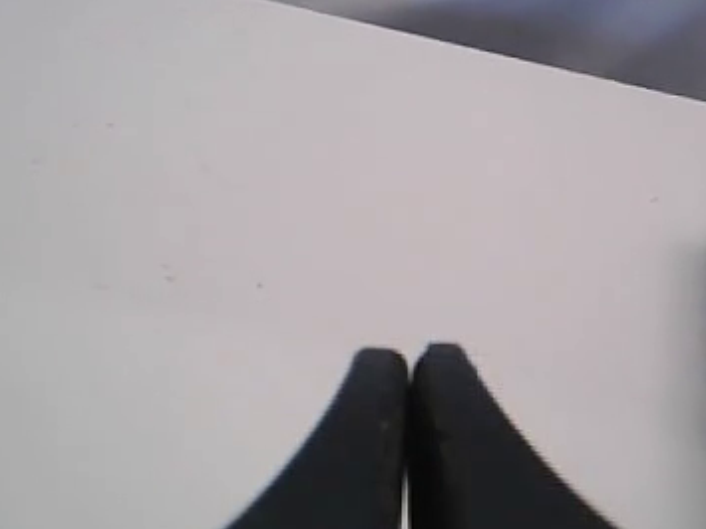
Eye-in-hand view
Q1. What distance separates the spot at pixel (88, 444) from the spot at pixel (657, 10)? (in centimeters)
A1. It's about 61.5cm.

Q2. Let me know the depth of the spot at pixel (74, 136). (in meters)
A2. Depth: 0.551m.

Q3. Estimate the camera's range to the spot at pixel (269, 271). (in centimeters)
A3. 48.8cm, roughly.

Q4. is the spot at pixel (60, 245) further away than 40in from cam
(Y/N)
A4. N.

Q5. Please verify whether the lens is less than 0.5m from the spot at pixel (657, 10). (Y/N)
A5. N.

